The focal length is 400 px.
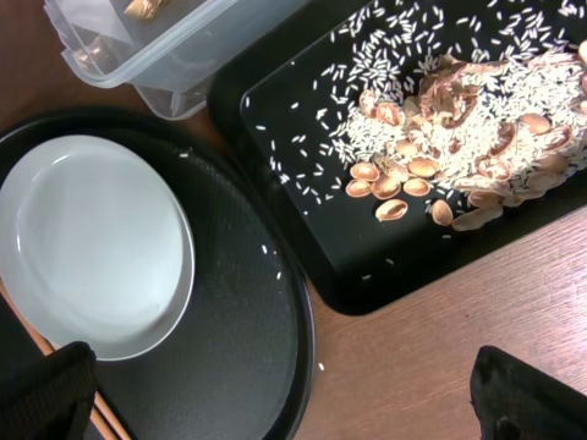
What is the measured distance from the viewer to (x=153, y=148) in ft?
1.03

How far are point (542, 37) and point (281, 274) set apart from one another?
236mm

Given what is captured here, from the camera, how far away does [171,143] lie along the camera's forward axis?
307 millimetres

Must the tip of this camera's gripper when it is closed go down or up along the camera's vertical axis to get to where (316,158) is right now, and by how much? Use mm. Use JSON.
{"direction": "up", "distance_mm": 80}

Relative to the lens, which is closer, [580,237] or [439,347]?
[580,237]

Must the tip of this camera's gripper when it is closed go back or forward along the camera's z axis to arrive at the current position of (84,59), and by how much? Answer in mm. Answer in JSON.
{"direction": "forward", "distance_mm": 110}

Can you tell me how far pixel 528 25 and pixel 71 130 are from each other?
340mm

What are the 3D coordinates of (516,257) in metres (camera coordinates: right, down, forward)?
(0.155, 0.026, 0.280)

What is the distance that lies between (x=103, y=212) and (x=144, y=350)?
12.1 centimetres

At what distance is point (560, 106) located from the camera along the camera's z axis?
0.26 metres

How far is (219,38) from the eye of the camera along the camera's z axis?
23.7cm

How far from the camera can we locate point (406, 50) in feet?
0.88

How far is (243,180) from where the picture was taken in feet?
0.97

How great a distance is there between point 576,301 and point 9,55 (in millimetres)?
485

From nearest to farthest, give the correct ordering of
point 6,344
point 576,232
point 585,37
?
point 585,37 < point 576,232 < point 6,344

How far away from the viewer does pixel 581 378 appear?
0.28 metres

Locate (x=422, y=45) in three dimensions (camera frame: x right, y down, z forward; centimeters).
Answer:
(8.6, -11.7, 26.6)

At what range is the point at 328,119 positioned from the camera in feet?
0.93

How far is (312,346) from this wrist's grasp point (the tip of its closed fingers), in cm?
20.7

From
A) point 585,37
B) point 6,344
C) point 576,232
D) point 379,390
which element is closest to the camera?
point 585,37

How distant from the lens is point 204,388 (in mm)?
339

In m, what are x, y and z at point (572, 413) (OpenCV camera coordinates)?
(0.045, 0.031, 0.064)

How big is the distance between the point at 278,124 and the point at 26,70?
229 mm

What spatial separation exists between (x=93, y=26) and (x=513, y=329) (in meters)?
0.34

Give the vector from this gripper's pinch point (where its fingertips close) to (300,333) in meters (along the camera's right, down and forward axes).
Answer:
(0.008, 0.052, 0.211)

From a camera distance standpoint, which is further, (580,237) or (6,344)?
(6,344)

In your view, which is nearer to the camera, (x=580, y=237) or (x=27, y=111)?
(x=580, y=237)
